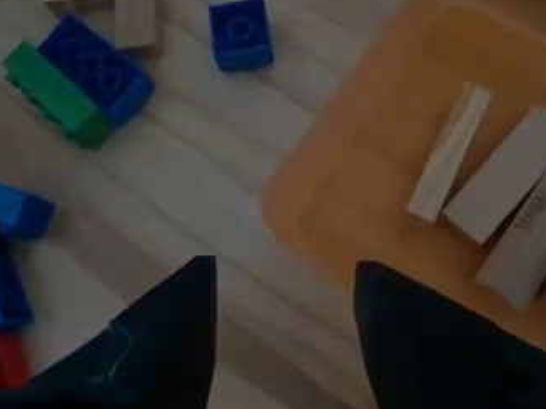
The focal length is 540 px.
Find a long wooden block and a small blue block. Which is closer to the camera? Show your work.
Long wooden block: pixel (490, 197), depth ≈ 26.2 cm
Small blue block: pixel (241, 34), depth ≈ 30.3 cm
Comparison: 26.2 < 30.3
Closer to the camera: long wooden block
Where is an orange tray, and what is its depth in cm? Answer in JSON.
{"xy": [533, 17], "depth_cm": 29.0}
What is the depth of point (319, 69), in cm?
30.9
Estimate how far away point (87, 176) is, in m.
0.31
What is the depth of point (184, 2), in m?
0.33
